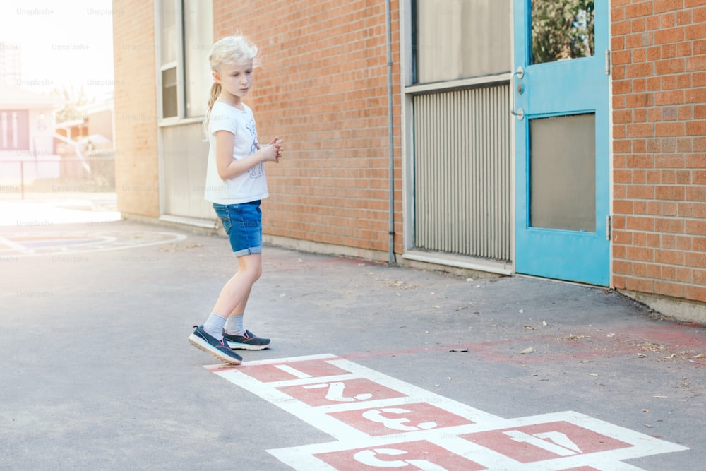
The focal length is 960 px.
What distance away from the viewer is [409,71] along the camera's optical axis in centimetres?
969

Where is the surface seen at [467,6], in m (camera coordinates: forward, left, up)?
(8.84, -1.05, 2.12)

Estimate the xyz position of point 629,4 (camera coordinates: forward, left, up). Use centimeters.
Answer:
(682, -197, 164)

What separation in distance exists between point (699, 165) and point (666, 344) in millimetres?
1299

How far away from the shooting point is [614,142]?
22.9 ft

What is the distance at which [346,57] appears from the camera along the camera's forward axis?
1066 cm

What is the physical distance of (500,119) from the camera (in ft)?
27.5

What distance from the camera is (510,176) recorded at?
828 cm

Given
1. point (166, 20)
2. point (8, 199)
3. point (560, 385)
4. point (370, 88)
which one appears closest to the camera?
point (560, 385)

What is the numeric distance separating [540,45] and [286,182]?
5068 millimetres

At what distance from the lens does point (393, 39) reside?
9828 millimetres

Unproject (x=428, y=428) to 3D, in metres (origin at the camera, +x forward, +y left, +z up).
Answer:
(4.16, -0.33, -0.84)

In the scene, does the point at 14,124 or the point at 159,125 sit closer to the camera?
the point at 159,125

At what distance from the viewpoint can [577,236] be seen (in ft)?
24.4

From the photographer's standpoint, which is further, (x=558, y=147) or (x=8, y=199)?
(x=8, y=199)

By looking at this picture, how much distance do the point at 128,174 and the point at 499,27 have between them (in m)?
11.7

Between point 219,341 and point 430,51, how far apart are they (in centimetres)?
492

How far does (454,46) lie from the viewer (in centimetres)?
905

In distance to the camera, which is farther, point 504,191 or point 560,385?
point 504,191

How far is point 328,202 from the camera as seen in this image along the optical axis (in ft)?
36.9

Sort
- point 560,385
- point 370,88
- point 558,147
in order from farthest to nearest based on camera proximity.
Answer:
point 370,88
point 558,147
point 560,385

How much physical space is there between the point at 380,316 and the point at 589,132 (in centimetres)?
215

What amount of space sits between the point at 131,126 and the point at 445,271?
10.7 meters
